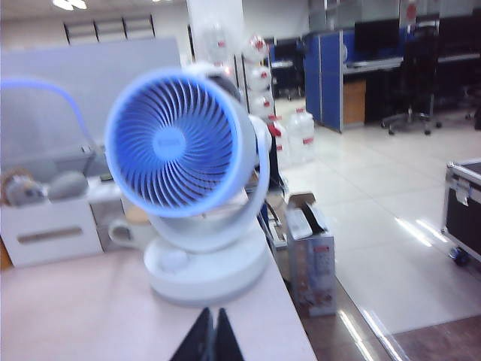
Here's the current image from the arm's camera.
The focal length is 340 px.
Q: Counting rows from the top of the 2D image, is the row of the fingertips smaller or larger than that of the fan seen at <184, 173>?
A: larger
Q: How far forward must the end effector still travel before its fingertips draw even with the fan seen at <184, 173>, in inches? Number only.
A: 12.9
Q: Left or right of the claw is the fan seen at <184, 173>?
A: left
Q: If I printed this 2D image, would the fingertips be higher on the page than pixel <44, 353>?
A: yes
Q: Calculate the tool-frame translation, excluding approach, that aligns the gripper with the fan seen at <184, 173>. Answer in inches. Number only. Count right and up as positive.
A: [-3.1, -5.9]
